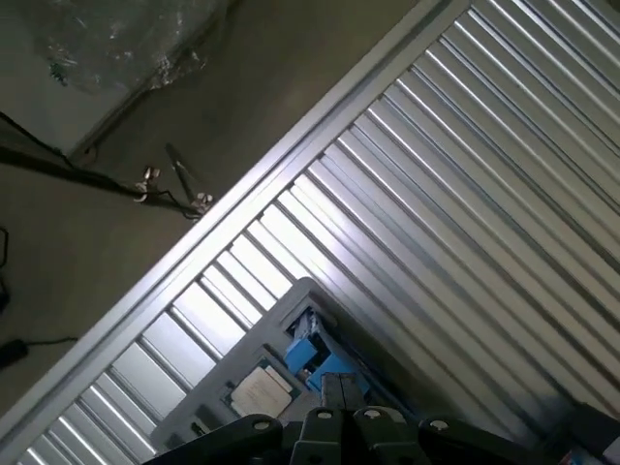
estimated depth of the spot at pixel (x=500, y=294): 34.7 cm
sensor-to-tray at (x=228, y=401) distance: 32.8 cm
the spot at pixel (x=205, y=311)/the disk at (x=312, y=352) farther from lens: The spot at pixel (x=205, y=311)
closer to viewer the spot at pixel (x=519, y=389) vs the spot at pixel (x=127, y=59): The spot at pixel (x=519, y=389)
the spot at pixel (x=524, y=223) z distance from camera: 35.0 cm
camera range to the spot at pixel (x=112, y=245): 118.9 cm
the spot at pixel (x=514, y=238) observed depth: 34.9 cm
